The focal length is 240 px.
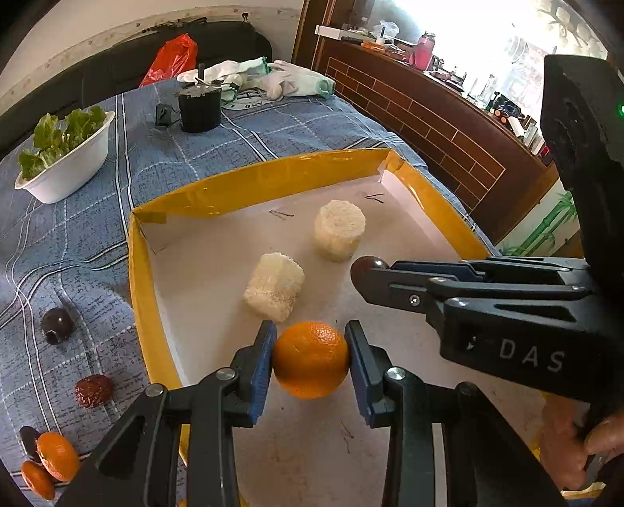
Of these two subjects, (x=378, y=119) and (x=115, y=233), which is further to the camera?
(x=378, y=119)

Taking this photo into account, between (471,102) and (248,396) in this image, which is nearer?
(248,396)

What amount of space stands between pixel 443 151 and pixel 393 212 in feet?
2.306

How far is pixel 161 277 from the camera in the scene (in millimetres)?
146

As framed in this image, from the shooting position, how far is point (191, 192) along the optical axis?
0.148m

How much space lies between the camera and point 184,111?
235mm

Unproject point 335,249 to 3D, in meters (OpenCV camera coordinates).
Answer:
(0.016, -0.003, 0.167)

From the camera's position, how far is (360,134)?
11.59 inches

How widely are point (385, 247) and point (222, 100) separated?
329mm

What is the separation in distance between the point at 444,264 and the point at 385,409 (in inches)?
3.55

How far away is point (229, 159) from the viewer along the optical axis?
231 mm

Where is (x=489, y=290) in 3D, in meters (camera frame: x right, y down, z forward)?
(0.059, 0.012, 0.065)

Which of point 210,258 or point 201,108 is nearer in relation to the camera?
point 210,258

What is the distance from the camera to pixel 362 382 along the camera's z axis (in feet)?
0.253

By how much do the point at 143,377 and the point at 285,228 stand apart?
0.150 metres

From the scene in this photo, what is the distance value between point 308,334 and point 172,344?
8.9 centimetres

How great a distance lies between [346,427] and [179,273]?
0.148 meters

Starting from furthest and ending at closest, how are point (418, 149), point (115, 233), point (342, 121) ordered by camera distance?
1. point (418, 149)
2. point (342, 121)
3. point (115, 233)

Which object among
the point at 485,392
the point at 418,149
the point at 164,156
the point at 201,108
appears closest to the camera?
the point at 485,392

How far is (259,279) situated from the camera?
13.5cm

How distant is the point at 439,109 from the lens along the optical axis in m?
0.646

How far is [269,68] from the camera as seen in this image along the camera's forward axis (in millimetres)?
352

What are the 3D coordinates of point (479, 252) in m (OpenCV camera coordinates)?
(0.137, -0.002, 0.166)
